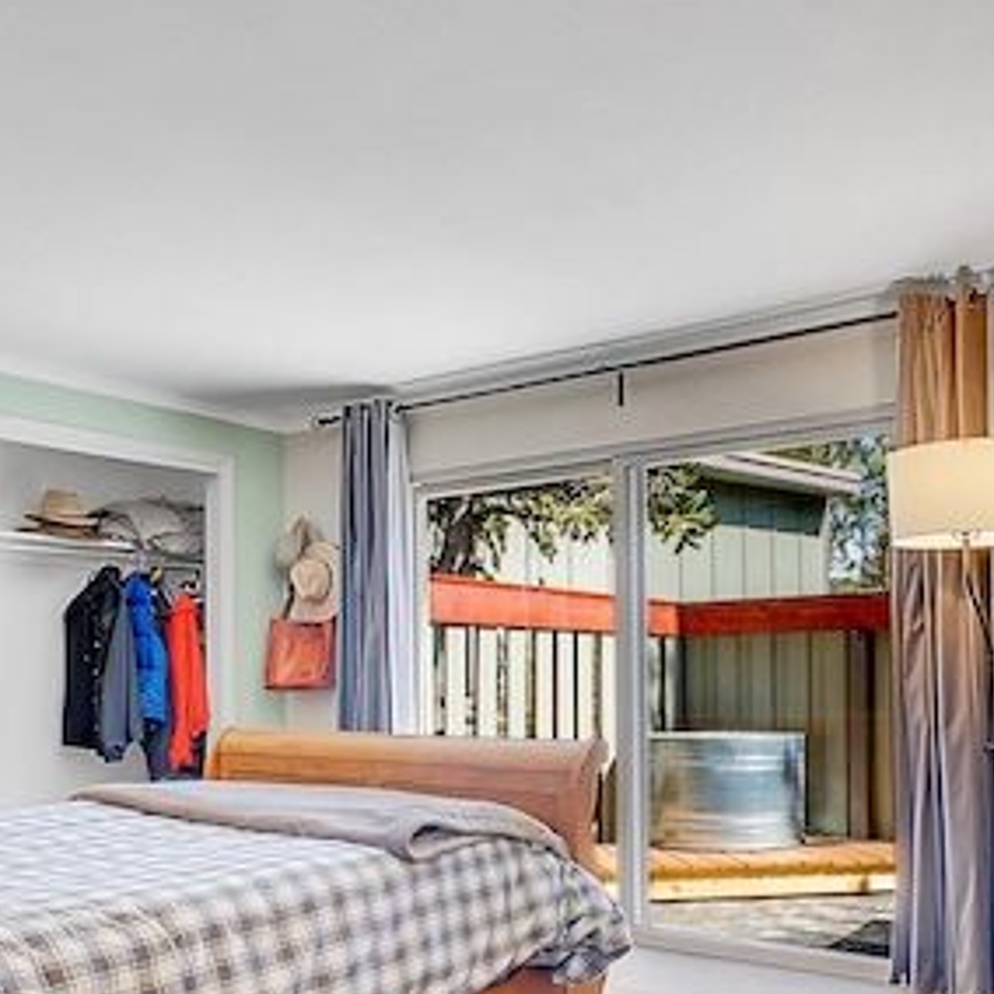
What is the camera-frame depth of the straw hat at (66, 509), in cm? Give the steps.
Edges: (24, 515), (98, 526)
True size across the line of sight ≈ 33.5 cm
Size in pixels = √((98 - 24)² + (526 - 515)²) = 75 px
Focal length ≈ 1170 px
Depth = focal length × true size / size in pixels = 1170 × 33.5 / 75 = 522.6 cm
